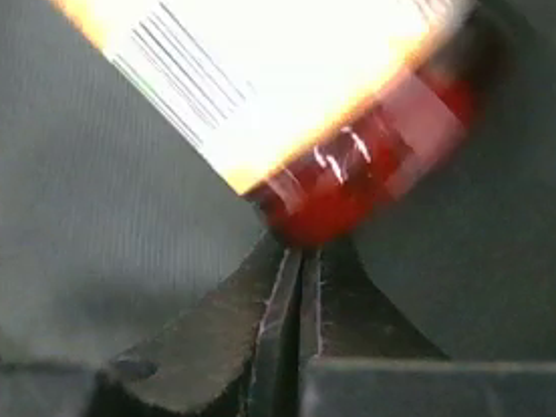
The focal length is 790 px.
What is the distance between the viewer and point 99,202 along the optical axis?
6.74 inches

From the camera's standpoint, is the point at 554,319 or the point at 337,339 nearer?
the point at 337,339

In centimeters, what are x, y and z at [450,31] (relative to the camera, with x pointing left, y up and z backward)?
(-2.2, 2.2, -9.7)

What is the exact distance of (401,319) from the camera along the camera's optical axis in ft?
0.303

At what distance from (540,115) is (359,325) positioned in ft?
0.194

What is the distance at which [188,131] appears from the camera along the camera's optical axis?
106mm

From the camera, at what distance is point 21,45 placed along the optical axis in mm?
160

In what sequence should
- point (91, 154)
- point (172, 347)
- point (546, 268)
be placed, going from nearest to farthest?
point (172, 347) < point (546, 268) < point (91, 154)

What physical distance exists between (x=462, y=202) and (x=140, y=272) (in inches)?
2.91

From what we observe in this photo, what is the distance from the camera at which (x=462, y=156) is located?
0.137 meters

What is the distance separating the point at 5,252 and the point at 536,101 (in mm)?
125

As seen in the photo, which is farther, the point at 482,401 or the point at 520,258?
the point at 520,258

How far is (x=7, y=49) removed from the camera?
0.161 metres

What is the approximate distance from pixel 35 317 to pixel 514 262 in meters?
0.115

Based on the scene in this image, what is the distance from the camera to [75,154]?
0.167 metres

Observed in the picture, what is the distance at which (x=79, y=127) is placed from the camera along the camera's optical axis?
164 millimetres

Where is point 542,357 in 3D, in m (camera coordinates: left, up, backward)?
(-0.051, -0.029, -0.152)

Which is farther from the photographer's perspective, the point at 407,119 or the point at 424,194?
the point at 424,194

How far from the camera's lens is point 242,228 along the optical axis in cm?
16.2

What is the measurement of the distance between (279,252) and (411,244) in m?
0.040

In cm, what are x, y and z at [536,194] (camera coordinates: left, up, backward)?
(-4.5, 0.2, -13.6)

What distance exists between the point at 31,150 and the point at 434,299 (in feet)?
0.292

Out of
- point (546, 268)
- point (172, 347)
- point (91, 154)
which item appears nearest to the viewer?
point (172, 347)
